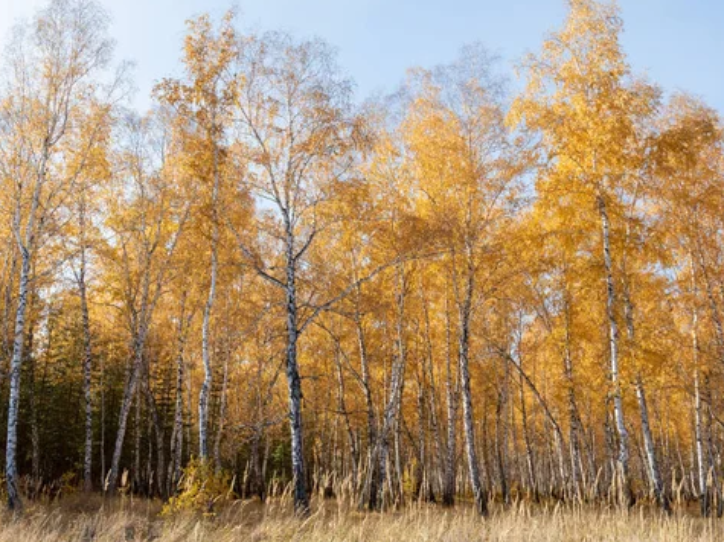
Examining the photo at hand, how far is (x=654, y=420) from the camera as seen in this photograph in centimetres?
2615

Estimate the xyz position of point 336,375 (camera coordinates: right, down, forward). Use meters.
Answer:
(-1.06, 4.26, 22.69)

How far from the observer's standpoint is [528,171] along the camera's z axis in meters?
13.1

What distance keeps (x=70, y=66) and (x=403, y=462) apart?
18.9 meters

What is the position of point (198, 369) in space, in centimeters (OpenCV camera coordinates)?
(-644, 388, 2180)

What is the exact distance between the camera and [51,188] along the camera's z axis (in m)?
14.1

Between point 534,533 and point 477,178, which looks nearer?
point 534,533

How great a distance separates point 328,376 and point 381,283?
5.87 metres

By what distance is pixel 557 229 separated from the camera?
475 inches

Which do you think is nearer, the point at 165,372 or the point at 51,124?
the point at 51,124

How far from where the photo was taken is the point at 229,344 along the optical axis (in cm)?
1360

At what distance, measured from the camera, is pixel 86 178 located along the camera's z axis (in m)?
14.4

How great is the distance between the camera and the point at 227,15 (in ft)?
40.8

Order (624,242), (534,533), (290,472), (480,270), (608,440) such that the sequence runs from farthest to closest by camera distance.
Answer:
(290,472) → (608,440) → (480,270) → (624,242) → (534,533)

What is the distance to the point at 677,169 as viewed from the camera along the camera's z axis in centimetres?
1249

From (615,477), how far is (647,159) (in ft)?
21.0

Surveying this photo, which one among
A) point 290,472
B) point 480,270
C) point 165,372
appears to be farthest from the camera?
point 290,472

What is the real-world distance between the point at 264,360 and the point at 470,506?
26.2ft

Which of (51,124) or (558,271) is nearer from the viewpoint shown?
(51,124)

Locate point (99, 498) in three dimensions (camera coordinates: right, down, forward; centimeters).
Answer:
(-668, 581, 1404)

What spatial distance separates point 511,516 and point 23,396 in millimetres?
18163

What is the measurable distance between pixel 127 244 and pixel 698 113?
15.2 metres

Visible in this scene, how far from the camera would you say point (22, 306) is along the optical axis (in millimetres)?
11534
